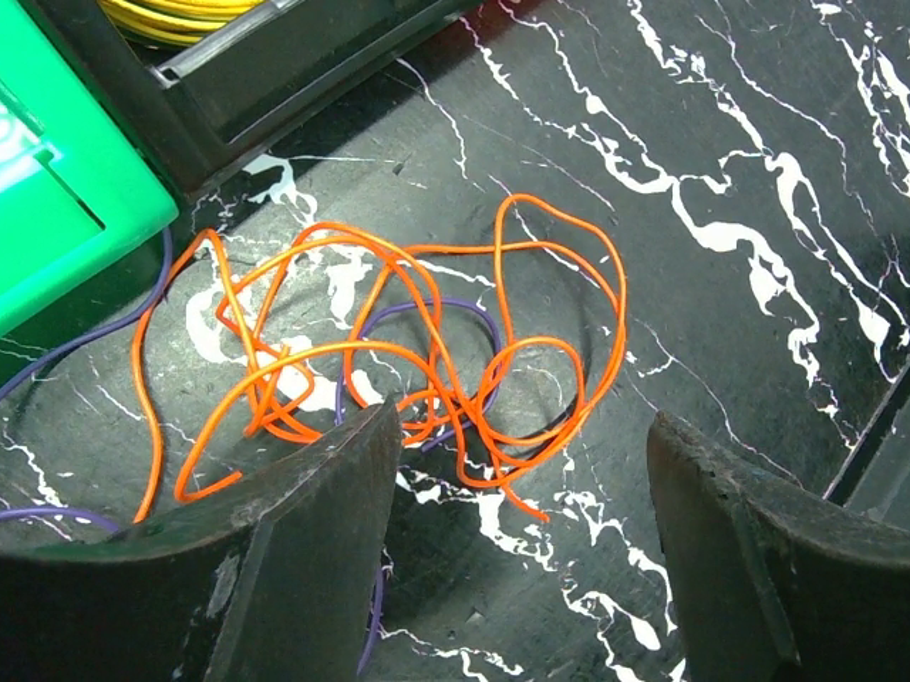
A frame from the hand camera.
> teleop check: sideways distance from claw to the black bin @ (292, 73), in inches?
Left 2.2 in
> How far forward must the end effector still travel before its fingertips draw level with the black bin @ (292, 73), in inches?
Approximately 2.6 in
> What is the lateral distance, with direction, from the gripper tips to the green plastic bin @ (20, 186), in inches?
Left 3.9 in
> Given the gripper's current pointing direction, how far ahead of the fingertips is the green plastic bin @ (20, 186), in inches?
Approximately 0.8 in
